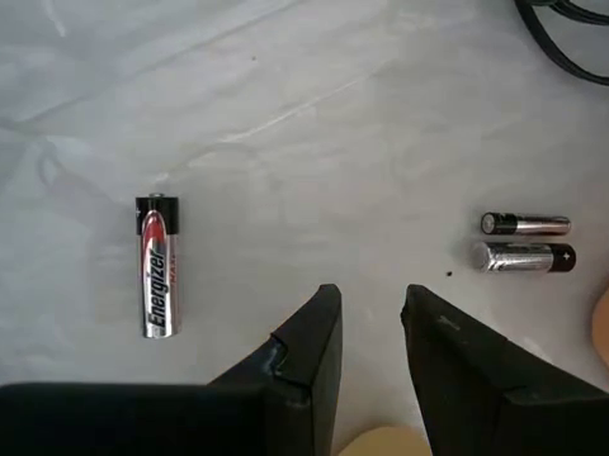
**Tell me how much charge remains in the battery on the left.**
I can't tell how much charge it has left from a photo.

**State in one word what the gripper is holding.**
Nothing

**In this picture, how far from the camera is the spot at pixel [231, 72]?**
about 0.159 m

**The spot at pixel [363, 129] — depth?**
about 0.173 m

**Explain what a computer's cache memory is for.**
Cache memory keeps frequently used data close to the processor so it can be accessed quickly.

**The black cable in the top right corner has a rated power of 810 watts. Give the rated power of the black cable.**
The black cable is rated at 810 watts.

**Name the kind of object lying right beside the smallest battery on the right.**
Another battery

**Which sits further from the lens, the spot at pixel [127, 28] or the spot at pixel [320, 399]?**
the spot at pixel [127, 28]

